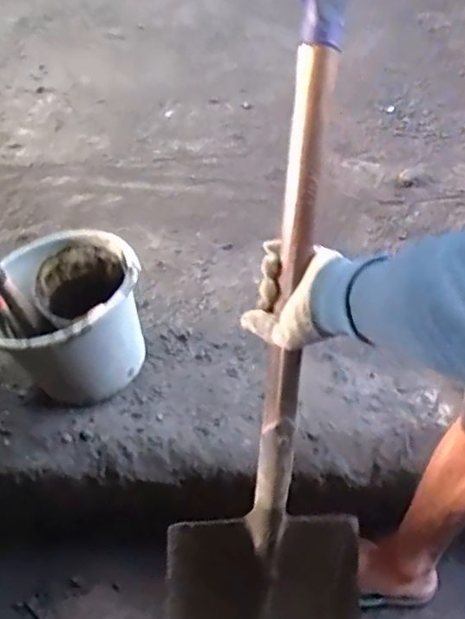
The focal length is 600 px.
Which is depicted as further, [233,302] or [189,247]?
[189,247]

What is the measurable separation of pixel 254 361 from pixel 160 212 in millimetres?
501

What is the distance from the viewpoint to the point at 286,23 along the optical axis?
1770 millimetres

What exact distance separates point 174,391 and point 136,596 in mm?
327

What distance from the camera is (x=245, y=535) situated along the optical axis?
693 mm

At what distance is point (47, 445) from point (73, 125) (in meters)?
0.944

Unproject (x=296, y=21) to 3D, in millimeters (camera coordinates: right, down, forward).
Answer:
(188, -846, 1782)

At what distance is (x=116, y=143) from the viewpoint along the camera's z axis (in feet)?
4.991

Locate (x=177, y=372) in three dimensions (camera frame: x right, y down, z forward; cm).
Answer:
(-9.4, 10.8, 103.7)

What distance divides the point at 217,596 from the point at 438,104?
1.342 m

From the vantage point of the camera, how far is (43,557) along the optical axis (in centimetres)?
99.3

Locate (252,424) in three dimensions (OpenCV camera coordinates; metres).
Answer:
(0.033, 0.183, 0.957)

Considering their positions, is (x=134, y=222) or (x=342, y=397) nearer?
(x=342, y=397)

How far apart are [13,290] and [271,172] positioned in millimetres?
708

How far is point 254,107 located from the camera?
1.606m

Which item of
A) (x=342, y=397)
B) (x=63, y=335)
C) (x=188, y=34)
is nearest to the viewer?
(x=63, y=335)

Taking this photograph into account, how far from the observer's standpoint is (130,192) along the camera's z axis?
1434 millimetres

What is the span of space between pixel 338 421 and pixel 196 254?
19.60 inches

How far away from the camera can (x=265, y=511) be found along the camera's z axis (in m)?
0.662

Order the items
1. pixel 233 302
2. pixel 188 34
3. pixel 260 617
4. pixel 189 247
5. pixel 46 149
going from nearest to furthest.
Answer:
pixel 260 617
pixel 233 302
pixel 189 247
pixel 46 149
pixel 188 34

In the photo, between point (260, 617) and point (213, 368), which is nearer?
point (260, 617)

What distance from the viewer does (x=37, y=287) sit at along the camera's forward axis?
37.22 inches

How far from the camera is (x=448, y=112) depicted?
152.5 centimetres
